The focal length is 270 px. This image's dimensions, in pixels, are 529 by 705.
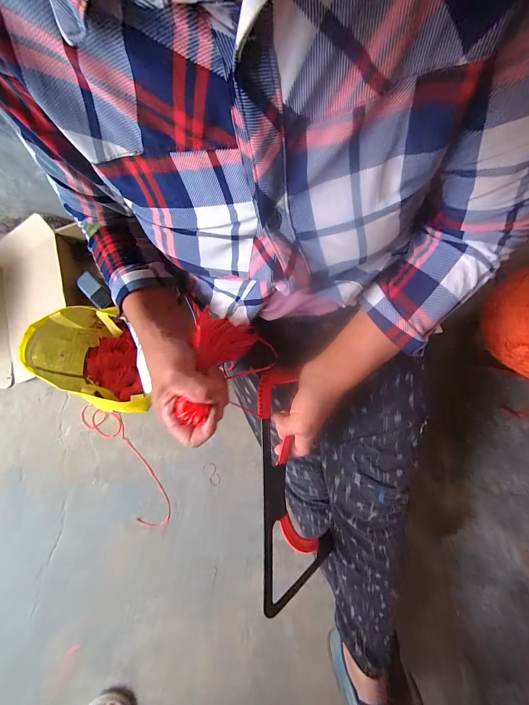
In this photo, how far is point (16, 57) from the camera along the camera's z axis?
167 mm

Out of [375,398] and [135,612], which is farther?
[135,612]

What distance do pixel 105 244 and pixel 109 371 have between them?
44.0 cm

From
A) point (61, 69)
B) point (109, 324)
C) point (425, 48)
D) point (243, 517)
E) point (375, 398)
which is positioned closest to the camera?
point (425, 48)

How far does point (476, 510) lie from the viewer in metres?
0.694

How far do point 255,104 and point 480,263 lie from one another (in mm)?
237

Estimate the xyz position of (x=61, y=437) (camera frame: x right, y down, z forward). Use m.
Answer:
(-0.564, 0.237, 0.745)

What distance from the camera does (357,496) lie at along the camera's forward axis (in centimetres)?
40.6

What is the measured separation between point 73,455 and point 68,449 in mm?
21

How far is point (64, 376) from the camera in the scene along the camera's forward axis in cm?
64.0

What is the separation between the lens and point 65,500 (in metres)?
0.713

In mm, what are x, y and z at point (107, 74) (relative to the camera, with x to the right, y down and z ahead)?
(-101, -178, 172)

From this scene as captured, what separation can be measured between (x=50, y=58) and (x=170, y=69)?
82 mm

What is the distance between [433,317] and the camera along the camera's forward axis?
0.276m

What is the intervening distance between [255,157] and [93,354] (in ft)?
2.275

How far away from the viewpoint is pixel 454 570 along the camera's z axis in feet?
2.229

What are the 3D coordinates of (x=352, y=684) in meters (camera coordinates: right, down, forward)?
(0.158, 0.600, 0.485)

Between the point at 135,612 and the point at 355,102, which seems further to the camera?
the point at 135,612

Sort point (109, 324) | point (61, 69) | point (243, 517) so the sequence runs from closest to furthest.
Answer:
point (61, 69) < point (109, 324) < point (243, 517)

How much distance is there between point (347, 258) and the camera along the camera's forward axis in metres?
0.267

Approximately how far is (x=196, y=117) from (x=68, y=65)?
85 mm

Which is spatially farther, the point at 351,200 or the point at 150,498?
the point at 150,498

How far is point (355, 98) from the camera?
6.41 inches
